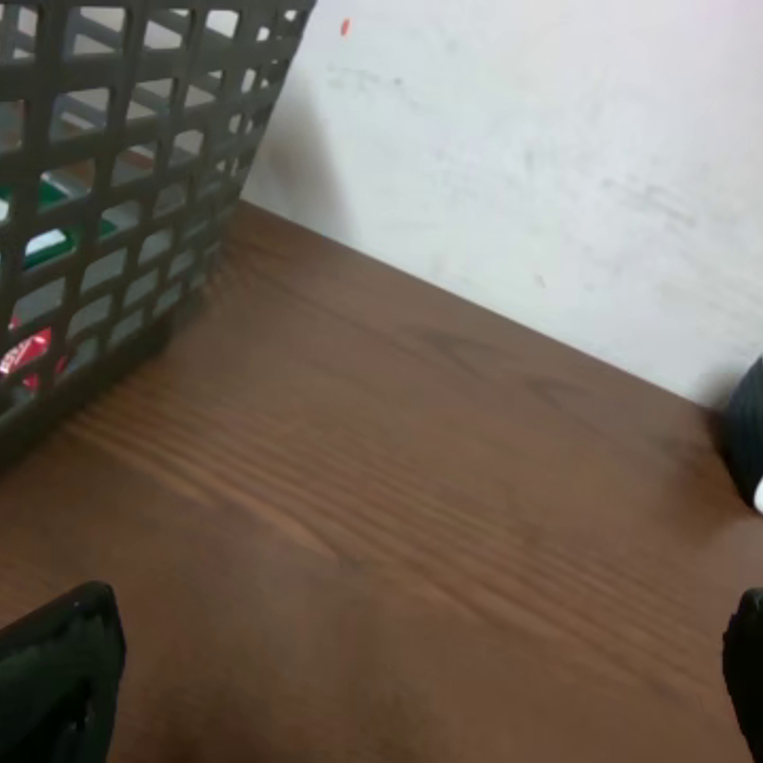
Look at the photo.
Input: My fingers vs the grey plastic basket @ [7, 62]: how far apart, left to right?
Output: Left 9.7 centimetres.
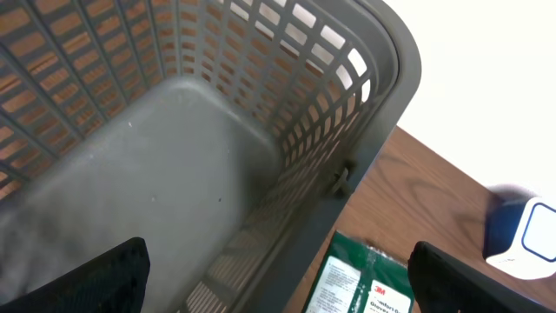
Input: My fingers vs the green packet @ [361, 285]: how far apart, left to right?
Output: Right 11.7 centimetres.
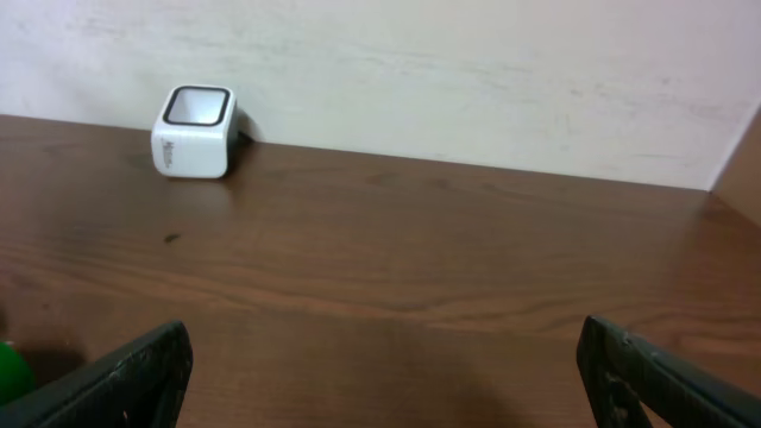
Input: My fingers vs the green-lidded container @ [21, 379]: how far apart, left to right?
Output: Left 19.7 centimetres.
